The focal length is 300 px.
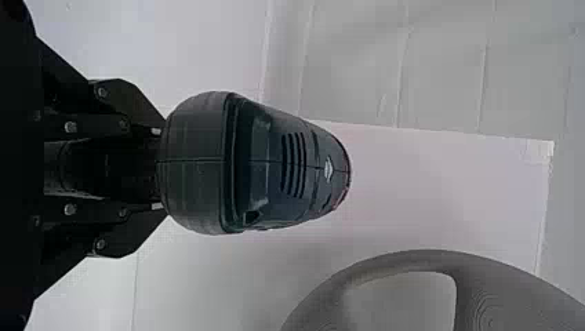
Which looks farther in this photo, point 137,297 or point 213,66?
point 213,66

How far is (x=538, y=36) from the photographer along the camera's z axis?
81.8 centimetres

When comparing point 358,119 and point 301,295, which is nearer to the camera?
point 301,295

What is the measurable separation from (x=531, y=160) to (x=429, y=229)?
116 mm

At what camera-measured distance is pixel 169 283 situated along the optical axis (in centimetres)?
30.9

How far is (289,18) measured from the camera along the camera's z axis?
2.840 ft

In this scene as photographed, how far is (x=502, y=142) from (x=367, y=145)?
12.8cm

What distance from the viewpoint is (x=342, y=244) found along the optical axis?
0.297 meters

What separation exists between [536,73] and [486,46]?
0.506ft

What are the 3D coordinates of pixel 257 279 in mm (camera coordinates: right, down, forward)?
(-35, 114, 303)

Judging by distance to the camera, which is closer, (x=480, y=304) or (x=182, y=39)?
(x=480, y=304)

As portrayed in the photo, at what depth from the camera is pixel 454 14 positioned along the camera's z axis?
0.835m

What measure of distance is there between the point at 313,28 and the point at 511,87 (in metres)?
0.579

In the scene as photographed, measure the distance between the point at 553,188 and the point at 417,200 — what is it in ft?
2.604

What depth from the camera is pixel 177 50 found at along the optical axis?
851 millimetres

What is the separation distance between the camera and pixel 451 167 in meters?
0.287

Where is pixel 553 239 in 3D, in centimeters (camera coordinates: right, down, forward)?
(71.8, 19.7, 80.9)

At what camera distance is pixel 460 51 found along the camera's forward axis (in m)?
0.835

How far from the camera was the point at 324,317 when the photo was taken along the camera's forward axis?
0.765ft

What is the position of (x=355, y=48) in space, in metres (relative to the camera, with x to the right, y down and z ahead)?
(0.183, -0.342, 0.856)

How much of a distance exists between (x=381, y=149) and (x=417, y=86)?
0.651 m

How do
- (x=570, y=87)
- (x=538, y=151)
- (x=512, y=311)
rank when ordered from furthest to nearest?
1. (x=570, y=87)
2. (x=538, y=151)
3. (x=512, y=311)

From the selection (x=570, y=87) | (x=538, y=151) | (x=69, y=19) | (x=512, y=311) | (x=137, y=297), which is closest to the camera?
(x=512, y=311)
